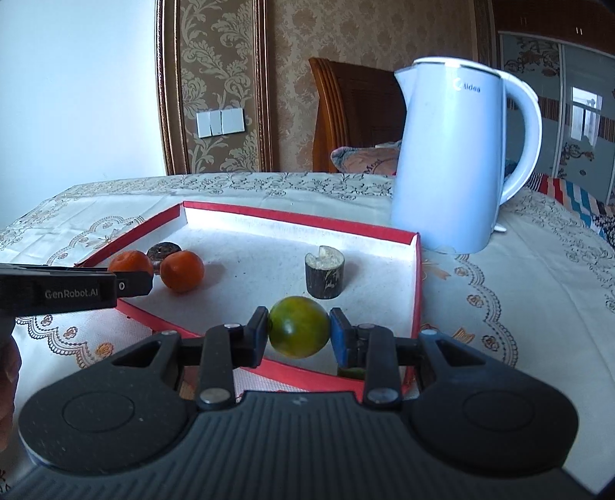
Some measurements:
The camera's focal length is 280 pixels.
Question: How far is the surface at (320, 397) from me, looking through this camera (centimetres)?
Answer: 5.6

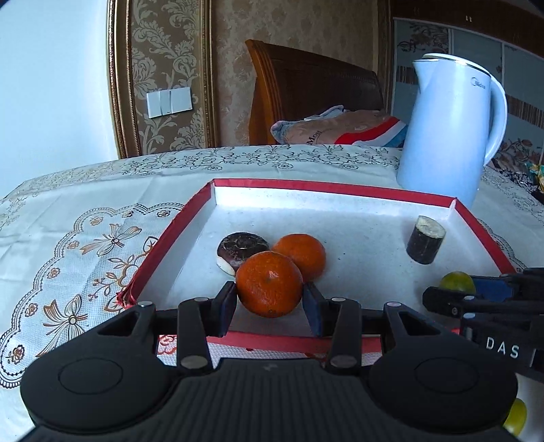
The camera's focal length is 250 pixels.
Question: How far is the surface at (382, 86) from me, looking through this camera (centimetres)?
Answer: 241.3

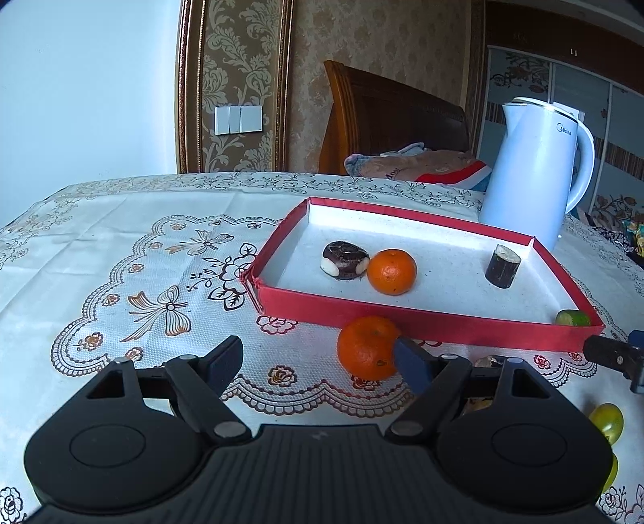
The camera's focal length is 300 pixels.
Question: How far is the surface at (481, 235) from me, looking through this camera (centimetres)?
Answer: 34.9

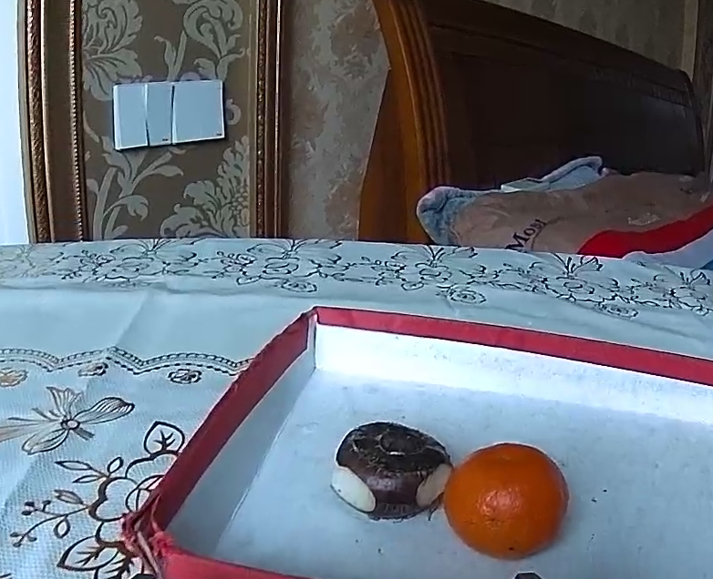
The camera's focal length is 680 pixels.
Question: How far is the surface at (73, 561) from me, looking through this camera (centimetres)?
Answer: 20.8

